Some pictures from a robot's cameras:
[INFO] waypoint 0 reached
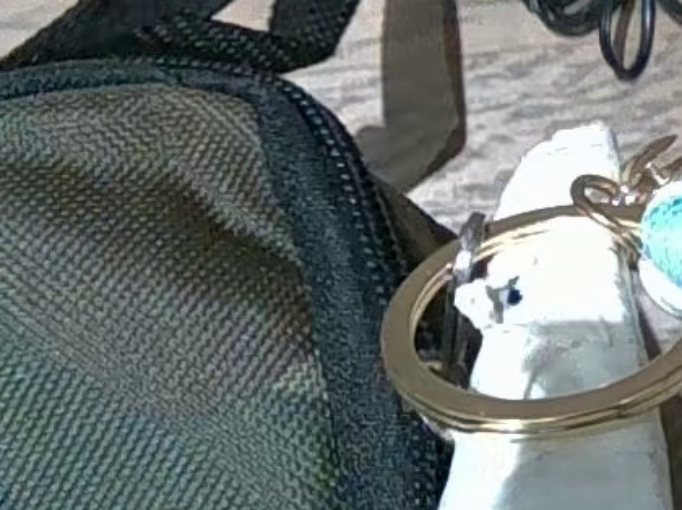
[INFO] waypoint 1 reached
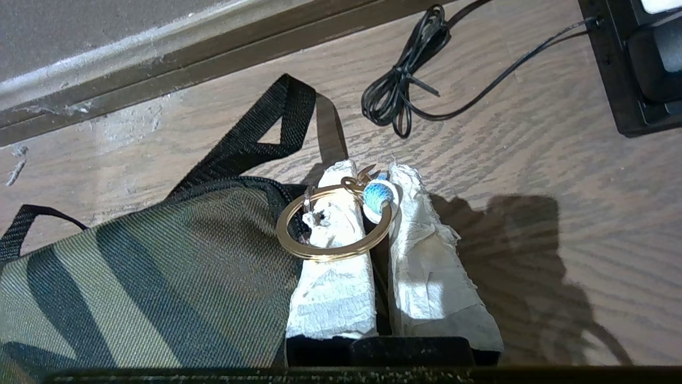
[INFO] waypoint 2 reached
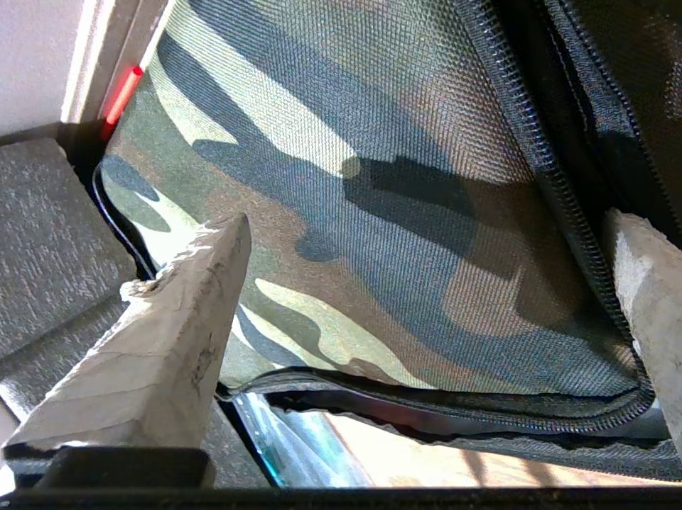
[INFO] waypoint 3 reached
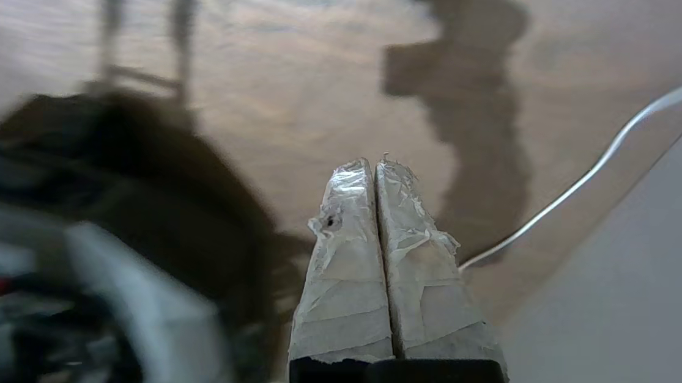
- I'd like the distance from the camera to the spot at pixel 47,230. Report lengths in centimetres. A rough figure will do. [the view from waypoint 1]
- Around 40 centimeters.
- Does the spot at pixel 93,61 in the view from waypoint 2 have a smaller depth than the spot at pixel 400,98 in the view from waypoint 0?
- No.
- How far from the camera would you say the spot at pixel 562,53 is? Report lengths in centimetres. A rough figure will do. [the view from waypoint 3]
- Around 47 centimeters.
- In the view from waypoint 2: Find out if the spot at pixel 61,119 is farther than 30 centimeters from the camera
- Yes.
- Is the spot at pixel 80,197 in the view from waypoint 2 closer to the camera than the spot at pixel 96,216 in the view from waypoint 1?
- No.
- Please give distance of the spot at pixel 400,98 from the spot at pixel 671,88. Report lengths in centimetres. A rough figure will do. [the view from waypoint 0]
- Around 9 centimeters.
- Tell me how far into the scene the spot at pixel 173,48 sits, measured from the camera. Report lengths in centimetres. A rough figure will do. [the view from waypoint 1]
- Around 32 centimeters.
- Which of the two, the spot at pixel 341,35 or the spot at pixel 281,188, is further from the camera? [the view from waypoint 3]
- The spot at pixel 281,188.
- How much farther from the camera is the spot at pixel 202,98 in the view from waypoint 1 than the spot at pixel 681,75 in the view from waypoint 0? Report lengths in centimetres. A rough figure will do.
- 6 centimeters.
